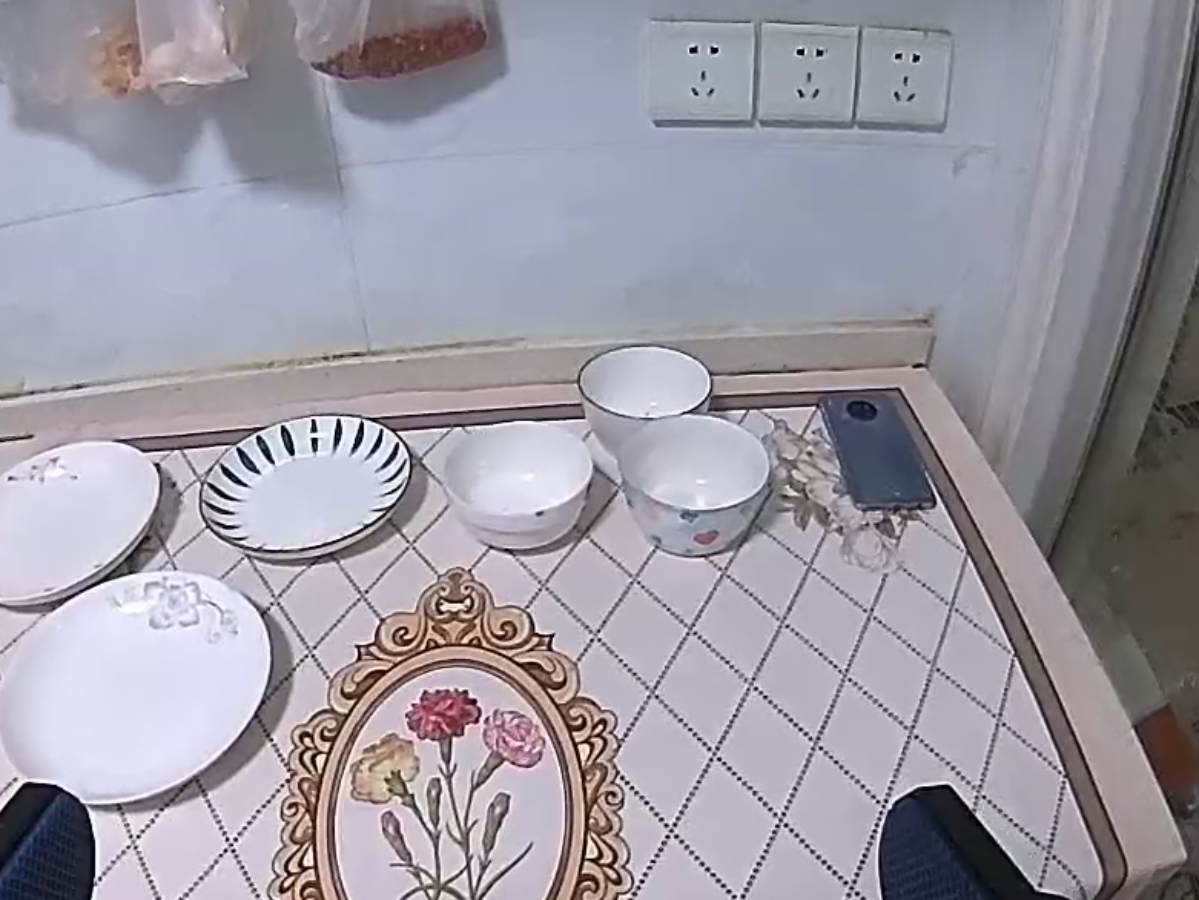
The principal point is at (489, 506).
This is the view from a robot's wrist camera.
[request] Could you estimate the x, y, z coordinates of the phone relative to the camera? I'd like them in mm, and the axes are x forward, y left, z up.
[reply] 786, -343, 82
